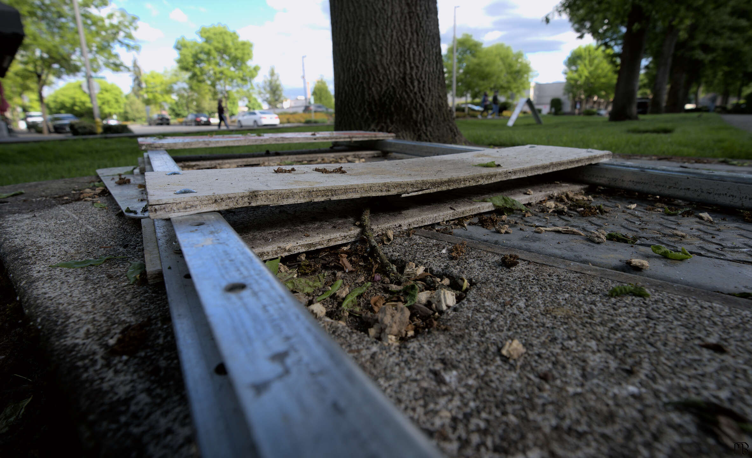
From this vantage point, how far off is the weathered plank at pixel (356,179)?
0.535m.
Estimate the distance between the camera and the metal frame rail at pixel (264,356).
0.383m.
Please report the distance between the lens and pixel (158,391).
0.411m.
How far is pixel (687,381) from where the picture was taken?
0.412m.
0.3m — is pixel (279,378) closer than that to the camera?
No.
